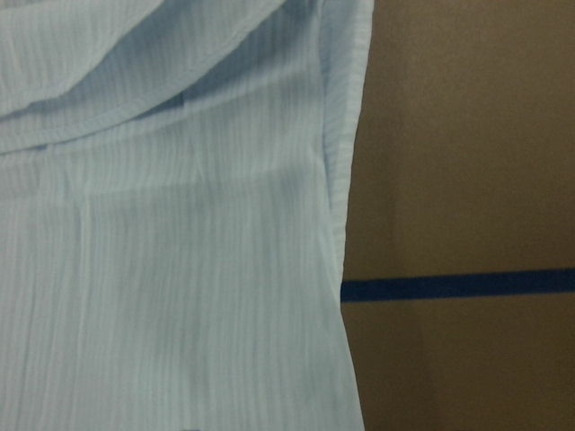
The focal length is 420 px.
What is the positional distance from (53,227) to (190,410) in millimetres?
117

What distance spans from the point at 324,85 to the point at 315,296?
0.311ft

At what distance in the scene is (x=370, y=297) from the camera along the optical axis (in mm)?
187

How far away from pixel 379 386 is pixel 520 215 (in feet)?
0.316

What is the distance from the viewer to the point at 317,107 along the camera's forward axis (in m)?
0.190

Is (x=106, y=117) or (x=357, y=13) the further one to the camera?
(x=106, y=117)

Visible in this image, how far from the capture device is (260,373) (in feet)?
0.607

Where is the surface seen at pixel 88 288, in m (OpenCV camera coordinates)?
(-0.100, 0.037, 0.208)

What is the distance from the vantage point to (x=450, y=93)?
18.9 cm

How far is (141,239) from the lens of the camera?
8.12 inches

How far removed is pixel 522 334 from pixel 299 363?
95 mm

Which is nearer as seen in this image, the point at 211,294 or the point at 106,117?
the point at 211,294

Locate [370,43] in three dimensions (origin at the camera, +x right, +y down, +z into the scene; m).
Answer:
(0.039, -0.081, 0.197)

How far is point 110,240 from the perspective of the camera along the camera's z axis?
0.687 ft

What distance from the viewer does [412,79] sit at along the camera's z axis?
192mm

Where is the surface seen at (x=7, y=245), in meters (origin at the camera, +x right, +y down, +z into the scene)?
(-0.149, 0.017, 0.220)

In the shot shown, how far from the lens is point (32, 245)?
8.55 inches

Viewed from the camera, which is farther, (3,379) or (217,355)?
(3,379)

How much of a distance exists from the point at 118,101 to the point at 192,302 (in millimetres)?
111

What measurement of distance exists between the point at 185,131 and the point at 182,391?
12.5cm

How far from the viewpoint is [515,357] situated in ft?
0.571
